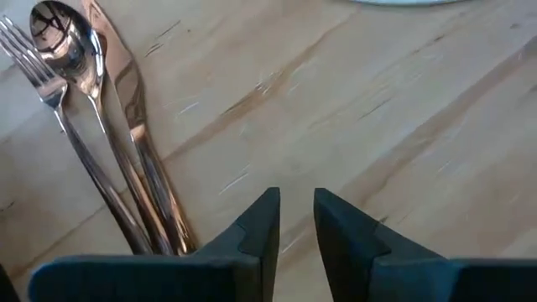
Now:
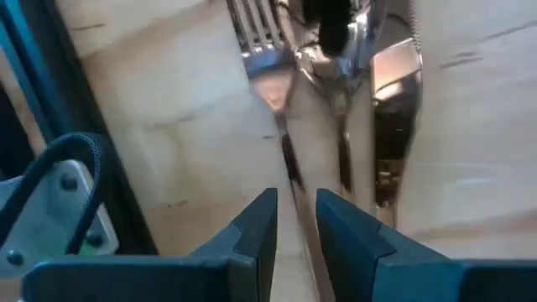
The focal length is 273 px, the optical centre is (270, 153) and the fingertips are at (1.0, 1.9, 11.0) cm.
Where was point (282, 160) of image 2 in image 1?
[70, 143]
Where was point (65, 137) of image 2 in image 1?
out of view
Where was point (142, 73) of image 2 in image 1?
out of view
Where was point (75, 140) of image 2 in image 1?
out of view
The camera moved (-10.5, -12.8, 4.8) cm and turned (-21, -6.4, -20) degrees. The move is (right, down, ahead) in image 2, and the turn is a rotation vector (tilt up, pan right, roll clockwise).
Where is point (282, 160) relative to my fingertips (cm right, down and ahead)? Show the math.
Match in image 1: (70, 143)
Lens distortion: small
Corrected for the turn = (70, 143) rotated by (21, 6.4, 20) degrees = (125, -26)
Disparity in y = -26 − 160 = -186 px
Pixels from centre = -26 − 153 = -179 px
Depth = (focal length × move down − pixels from centre × move ahead) ÷ disparity = (273 × (-12.8) − (-179) × 4.8) ÷ (-186) = (-3494.4 − (-859.2)) ÷ (-186) = -2635.2 ÷ (-186) = 14.2 cm
Right of the camera = (x − centre x) × depth ÷ focal length = (282 − 270) × 14.2 ÷ 273 = 0.6 cm
Down from the camera = (y − centre y) × depth ÷ focal length = (160 − 153) × 14.2 ÷ 273 = 0.4 cm
Offset = (right, down, depth) − fingertips = (0.6, 0.4, 14.2) − (1.0, 1.9, 11.0) = (-0.4, -1.5, 3.2) cm
If I closed now, would that point be between the fingertips? no
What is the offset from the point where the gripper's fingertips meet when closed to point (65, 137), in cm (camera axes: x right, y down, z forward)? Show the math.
Match in image 1: out of view, so can't triangulate
Estimated depth ≈ 13.6 cm
Right of the camera ≈ -10.4 cm
Down from the camera ≈ -0.8 cm
Offset = (right, down, depth) − fingertips = (-10.4, -0.8, 13.6) − (1.0, 1.9, 11.0) = (-11.4, -2.7, 2.6) cm
If I closed now, would that point be between the fingertips? no
